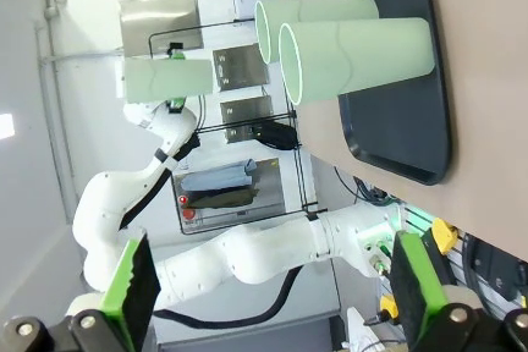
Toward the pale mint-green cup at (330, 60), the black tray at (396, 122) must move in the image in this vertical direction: up.
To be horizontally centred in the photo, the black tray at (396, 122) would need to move left.
